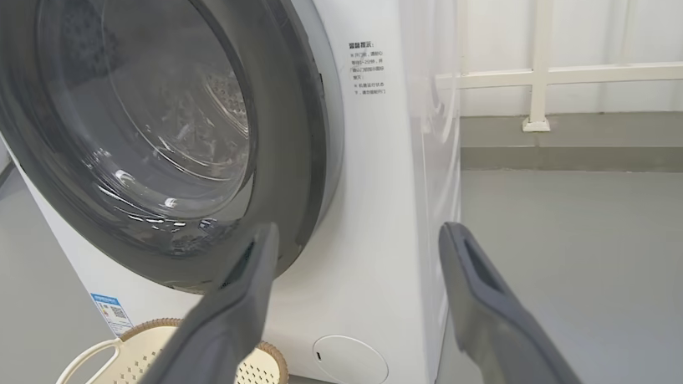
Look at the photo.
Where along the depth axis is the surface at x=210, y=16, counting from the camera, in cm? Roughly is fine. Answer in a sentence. The estimated depth of the surface at x=210, y=16 from the camera is 33 centimetres.
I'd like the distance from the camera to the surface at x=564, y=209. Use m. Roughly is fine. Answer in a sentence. The surface at x=564, y=209 appears at a camera distance of 0.87 metres.
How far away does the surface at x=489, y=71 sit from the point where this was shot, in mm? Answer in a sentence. Looking through the camera, the surface at x=489, y=71 is about 986 millimetres away.
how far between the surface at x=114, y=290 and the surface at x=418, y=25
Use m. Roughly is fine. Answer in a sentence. The surface at x=418, y=25 lies at a distance from the surface at x=114, y=290 of about 0.59 metres.
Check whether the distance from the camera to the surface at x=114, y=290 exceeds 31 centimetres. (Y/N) Y
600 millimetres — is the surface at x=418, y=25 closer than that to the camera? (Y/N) Y
